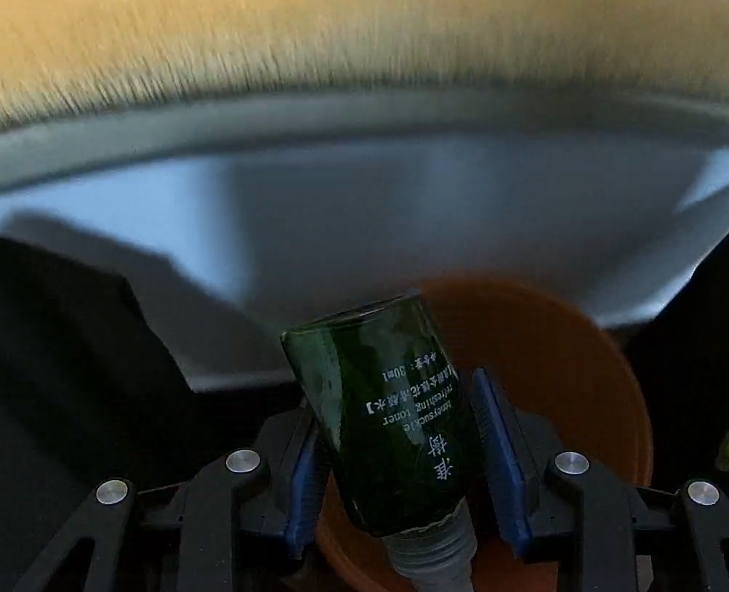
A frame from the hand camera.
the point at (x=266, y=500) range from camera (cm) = 7.3
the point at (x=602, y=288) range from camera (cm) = 36.9
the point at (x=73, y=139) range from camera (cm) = 11.5
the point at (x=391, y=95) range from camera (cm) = 12.7
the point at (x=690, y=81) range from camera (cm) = 12.3
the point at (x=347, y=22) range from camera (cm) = 9.7
